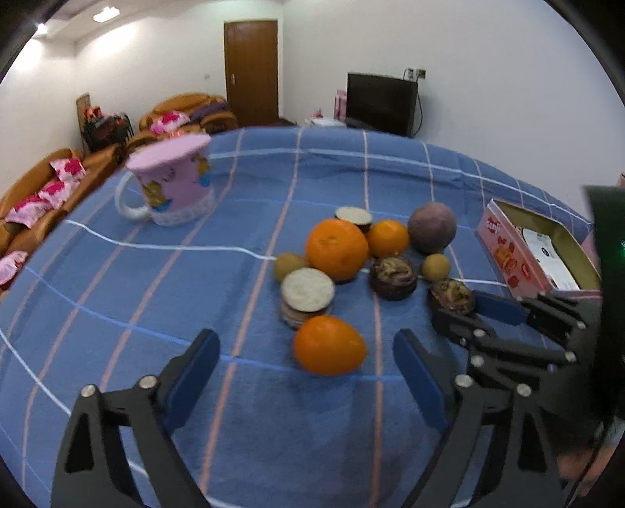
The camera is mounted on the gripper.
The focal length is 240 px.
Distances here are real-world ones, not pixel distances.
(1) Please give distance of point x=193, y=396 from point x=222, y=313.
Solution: It's about 3.4 inches.
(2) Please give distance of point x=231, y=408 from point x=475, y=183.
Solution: It's about 14.8 inches.
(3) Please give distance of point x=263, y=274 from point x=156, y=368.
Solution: It's about 4.3 inches.
